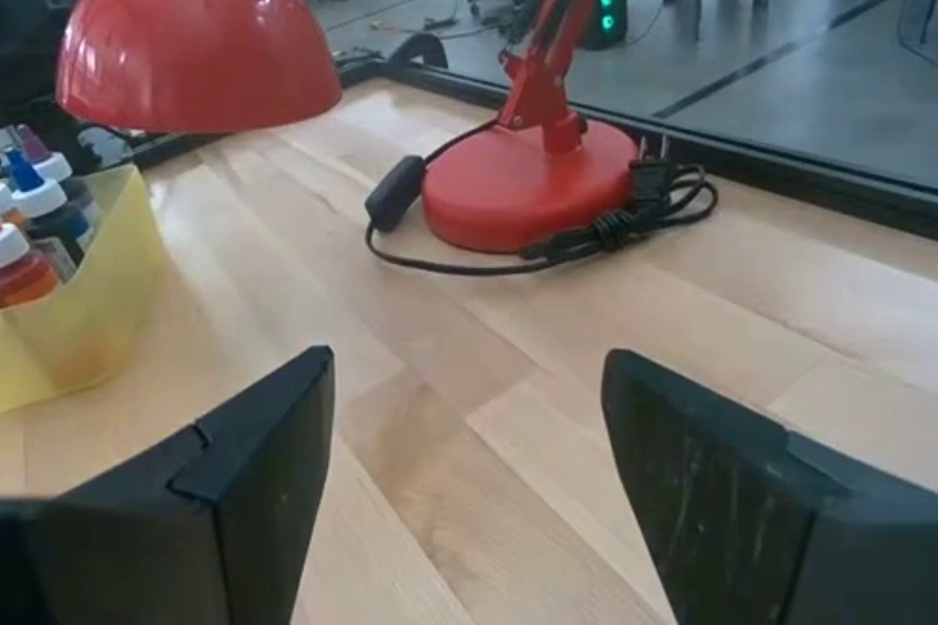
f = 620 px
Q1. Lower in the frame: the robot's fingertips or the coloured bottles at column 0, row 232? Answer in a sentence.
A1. In the frame, the robot's fingertips appear lower than the coloured bottles at column 0, row 232.

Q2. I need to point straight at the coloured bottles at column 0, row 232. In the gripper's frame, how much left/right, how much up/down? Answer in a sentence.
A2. The in-plane displacement from the gripper axis to the coloured bottles at column 0, row 232 amounts to 0.228 m left and 0.034 m down.

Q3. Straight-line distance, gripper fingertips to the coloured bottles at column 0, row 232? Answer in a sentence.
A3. The coloured bottles at column 0, row 232 sit 0.313 m from the gripper's fingertips.

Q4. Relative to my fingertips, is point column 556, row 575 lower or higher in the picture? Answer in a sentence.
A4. Point column 556, row 575 is lower in the picture.

